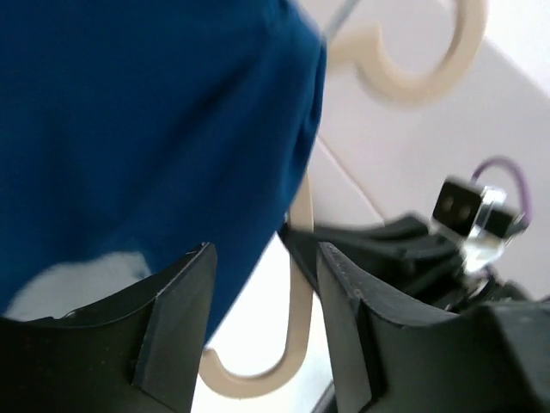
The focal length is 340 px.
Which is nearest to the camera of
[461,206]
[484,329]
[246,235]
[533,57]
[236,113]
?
[484,329]

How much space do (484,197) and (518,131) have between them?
48.4 cm

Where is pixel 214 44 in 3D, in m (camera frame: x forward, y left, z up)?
(0.151, 0.028, 0.075)

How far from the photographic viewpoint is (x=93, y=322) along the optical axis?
0.210 ft

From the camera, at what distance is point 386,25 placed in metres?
0.684

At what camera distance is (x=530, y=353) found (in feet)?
0.100

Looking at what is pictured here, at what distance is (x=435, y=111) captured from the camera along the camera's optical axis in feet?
2.221

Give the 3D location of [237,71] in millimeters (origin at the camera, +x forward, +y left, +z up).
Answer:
(157, 19, 65)

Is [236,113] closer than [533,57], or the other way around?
[236,113]

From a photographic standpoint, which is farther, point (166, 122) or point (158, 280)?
point (166, 122)

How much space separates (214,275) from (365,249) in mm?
113

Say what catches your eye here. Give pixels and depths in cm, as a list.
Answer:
- shirt (130, 129): 17.3 cm

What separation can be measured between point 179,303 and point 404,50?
73.8 cm

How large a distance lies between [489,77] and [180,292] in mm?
715

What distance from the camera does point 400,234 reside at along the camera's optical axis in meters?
0.248

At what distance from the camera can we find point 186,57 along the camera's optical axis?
0.499 feet

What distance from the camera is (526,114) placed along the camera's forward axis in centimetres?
59.5

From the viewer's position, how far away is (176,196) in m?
0.180
